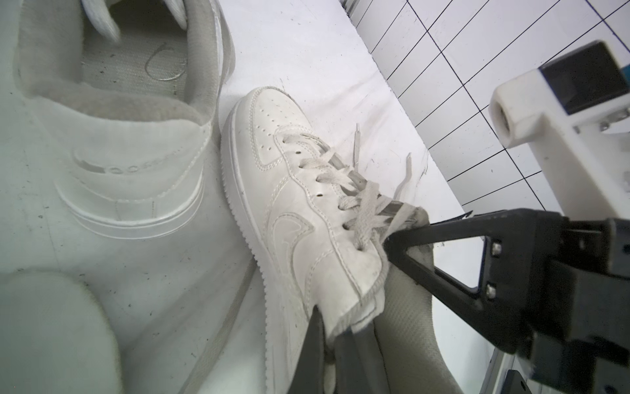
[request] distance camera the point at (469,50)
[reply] 41.9 centimeters
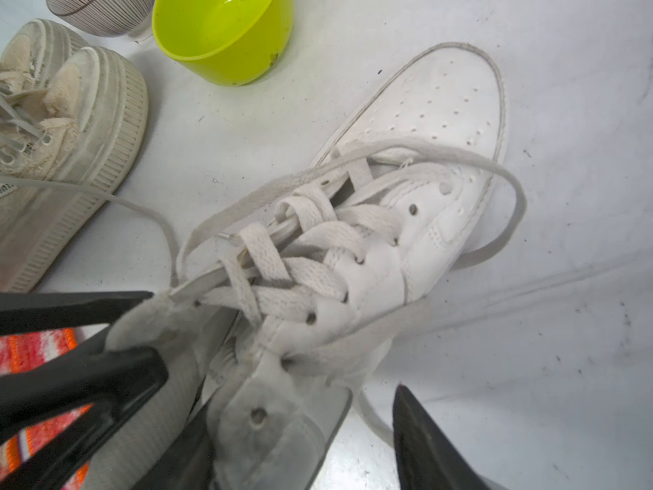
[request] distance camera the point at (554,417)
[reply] 13.6 centimeters
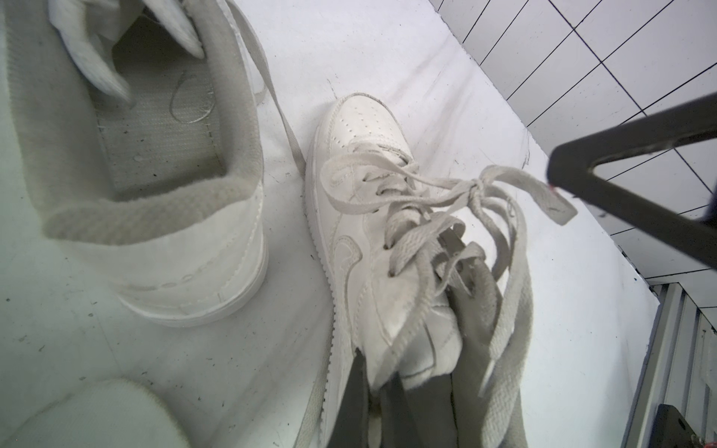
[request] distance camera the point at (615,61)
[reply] 34.2 centimeters
